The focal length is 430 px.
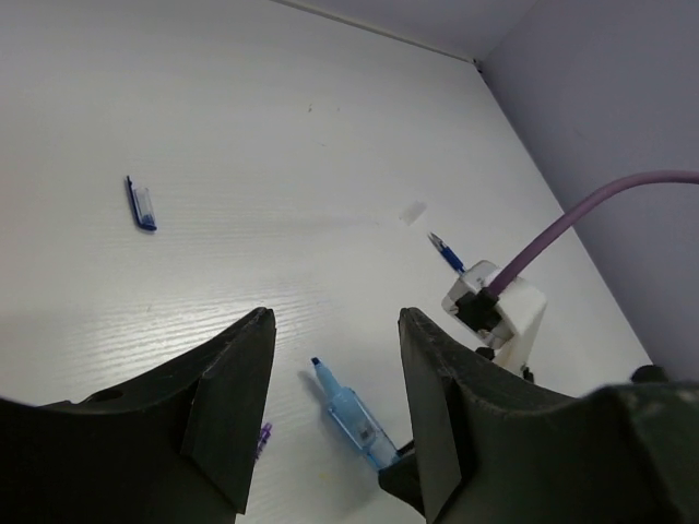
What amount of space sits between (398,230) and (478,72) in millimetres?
520

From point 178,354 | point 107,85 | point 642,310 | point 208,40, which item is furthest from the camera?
point 642,310

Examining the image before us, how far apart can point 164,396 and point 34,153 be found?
12.48 inches

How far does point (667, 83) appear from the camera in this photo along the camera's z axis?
2.112 ft

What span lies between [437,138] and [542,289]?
0.841ft

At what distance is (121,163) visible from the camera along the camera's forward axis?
33.3 cm

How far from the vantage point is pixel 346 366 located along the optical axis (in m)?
0.353

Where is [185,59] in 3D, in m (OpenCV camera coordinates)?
(-0.168, -0.209, 0.424)

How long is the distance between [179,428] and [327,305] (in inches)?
11.89

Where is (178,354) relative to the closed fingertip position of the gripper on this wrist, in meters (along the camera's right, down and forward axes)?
(-0.112, 0.042, 0.138)

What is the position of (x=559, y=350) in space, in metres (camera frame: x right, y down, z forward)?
(0.255, 0.102, 0.524)

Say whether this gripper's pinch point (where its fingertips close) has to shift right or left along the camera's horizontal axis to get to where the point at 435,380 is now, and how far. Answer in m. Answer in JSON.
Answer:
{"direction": "right", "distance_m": 0.023}

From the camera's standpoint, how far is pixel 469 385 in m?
0.078

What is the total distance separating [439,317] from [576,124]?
1.753 feet

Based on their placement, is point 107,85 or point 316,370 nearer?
point 316,370

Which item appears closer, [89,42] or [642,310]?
[89,42]

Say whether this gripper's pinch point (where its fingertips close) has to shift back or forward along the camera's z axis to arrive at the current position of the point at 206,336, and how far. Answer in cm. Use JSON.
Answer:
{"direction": "forward", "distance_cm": 15.4}

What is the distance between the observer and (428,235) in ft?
1.617

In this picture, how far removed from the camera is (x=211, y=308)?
315 millimetres

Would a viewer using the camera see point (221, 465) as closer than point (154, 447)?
No

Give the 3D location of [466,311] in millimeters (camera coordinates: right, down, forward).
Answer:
(60, 23, 224)

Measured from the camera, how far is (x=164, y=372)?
0.088 metres

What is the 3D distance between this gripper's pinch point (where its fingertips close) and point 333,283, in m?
0.239

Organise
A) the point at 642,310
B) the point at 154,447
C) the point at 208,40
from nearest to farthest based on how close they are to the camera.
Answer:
1. the point at 154,447
2. the point at 208,40
3. the point at 642,310

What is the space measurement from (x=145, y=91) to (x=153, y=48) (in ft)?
0.202

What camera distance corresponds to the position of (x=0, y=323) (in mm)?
244

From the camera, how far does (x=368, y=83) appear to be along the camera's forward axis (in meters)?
0.584
